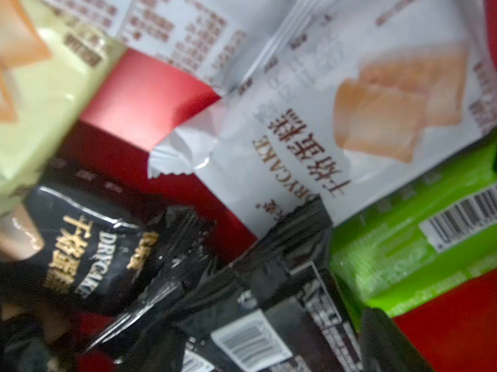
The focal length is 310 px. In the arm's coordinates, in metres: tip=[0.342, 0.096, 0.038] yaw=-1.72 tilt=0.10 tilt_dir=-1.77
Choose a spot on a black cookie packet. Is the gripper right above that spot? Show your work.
Black cookie packet: at (77, 245)
Spot straight below the gripper: (273, 323)
Error right in the image ≈ -0.054 m
Error up in the image ≈ 0.026 m
Image right, in the arm's axes = (cos(yaw), sin(yaw)) = (cos(-1.72), sin(-1.72)) = (-0.149, -0.989)
Image up, in the arm's axes = (-sin(yaw), cos(yaw)) = (0.989, -0.149)
Move = error right × image right + error up × image up = -0.054 × (-0.149, -0.989) + 0.026 × (0.989, -0.149) = (0.034, 0.050) m
Goal = tip + move = (0.342, 0.096) + (0.034, 0.050) = (0.376, 0.146) m
Length of the move = √(0.034² + 0.050²) = 0.060 m
Lined up (within 0.02 m)? 0.060 ≥ 0.02, so no
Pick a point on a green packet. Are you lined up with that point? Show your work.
Green packet: at (458, 222)
Spot straight below the gripper: (273, 323)
Error right in the image ≈ 0.057 m
Error up in the image ≈ 0.028 m
Image right, in the arm's axes = (cos(yaw), sin(yaw)) = (cos(-1.72), sin(-1.72)) = (-0.149, -0.989)
Image up, in the arm's axes = (-sin(yaw), cos(yaw)) = (0.989, -0.149)
Move = error right × image right + error up × image up = 0.057 × (-0.149, -0.989) + 0.028 × (0.989, -0.149) = (0.019, -0.061) m
Goal = tip + move = (0.342, 0.096) + (0.019, -0.061) = (0.361, 0.035) m
Length of the move = √(0.019² + (-0.061)²) = 0.064 m
Lined up (within 0.02 m)? 0.064 ≥ 0.02, so no
